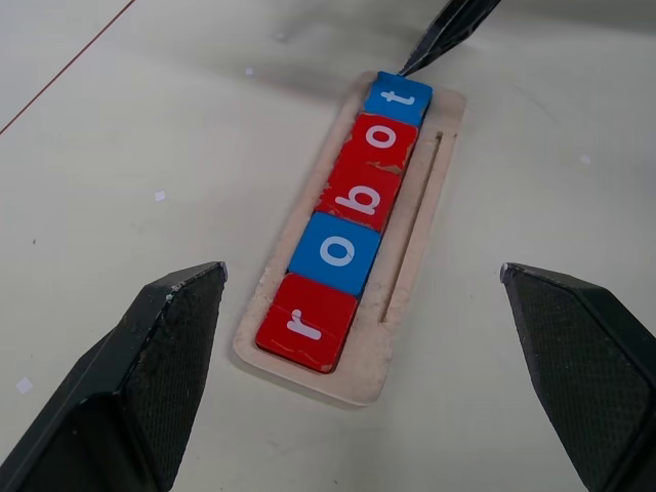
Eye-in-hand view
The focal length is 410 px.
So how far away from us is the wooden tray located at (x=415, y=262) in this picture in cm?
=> Around 16.8 cm
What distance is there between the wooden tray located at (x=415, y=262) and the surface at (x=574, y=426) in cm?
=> Around 9.9 cm
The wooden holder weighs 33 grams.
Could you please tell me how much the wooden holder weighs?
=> The wooden holder weighs 33 grams.
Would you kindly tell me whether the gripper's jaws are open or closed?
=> The gripper's jaws are open, with a wide gap between them.
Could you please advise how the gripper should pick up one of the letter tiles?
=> Grip its edges and lift gently.
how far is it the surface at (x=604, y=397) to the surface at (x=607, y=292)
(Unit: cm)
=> Around 1.9 cm
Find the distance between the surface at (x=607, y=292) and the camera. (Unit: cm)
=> Around 7.3 cm
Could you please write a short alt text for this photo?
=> Red and blue letter tiles sit in a row in a wooden holder on a pale surface, between dark gripper fingers.
